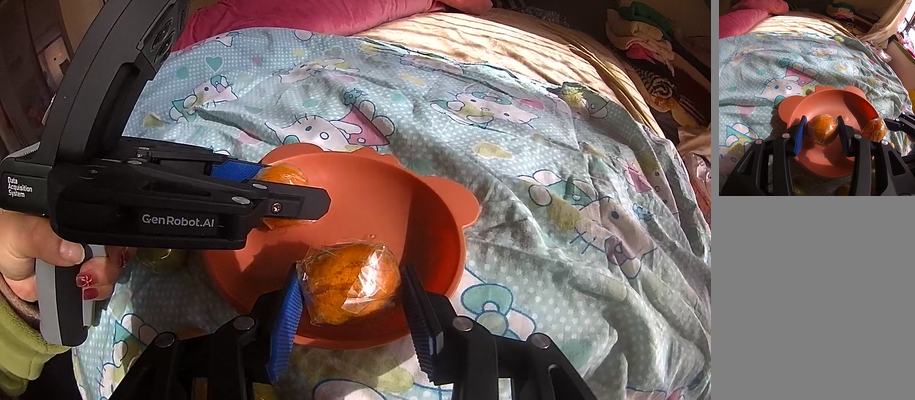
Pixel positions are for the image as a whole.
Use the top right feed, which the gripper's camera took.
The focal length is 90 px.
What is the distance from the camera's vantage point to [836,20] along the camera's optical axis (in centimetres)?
102.5

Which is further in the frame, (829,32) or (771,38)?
(829,32)

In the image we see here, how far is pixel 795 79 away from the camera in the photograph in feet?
0.55

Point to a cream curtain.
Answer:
(886,27)

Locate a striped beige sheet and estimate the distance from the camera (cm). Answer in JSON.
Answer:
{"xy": [797, 24], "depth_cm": 41.6}

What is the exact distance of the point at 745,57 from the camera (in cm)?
15.9

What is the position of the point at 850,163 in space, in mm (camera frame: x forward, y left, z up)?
(101, -46, -92)

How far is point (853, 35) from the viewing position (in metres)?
1.13

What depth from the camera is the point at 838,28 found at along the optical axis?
1.824 feet

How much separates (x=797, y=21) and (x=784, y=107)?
621mm

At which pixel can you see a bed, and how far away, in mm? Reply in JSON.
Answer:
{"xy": [745, 72], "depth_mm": 138}

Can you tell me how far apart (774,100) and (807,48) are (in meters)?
0.20

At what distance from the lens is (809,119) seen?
5.30 inches

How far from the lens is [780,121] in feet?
0.39

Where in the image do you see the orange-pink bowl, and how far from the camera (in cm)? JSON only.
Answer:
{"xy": [859, 105], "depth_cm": 16.4}

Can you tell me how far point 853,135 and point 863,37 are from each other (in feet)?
5.04

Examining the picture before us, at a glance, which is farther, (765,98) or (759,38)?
(759,38)

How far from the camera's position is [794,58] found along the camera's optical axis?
20.0 cm

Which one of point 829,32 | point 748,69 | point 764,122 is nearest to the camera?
point 764,122

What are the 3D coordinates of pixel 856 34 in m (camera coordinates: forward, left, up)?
(1.130, -0.626, 1.018)
